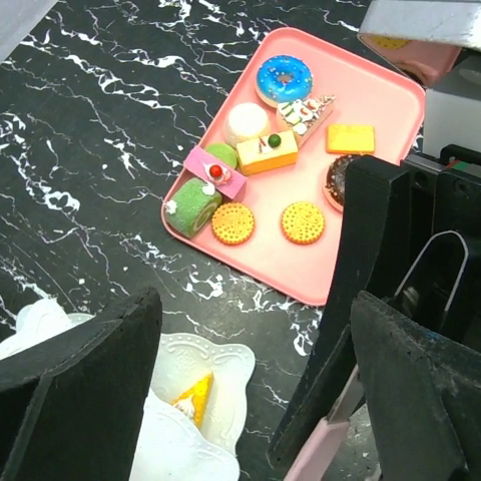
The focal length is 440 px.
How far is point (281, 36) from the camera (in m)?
0.55
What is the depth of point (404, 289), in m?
0.16
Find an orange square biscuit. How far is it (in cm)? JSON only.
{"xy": [350, 139], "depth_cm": 50.8}
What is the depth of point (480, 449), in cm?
6.4
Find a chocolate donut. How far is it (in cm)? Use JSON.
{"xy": [333, 174], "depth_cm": 47.6}
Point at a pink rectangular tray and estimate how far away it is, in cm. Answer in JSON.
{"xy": [380, 97], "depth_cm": 53.4}
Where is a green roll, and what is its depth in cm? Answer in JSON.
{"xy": [190, 205], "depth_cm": 44.4}
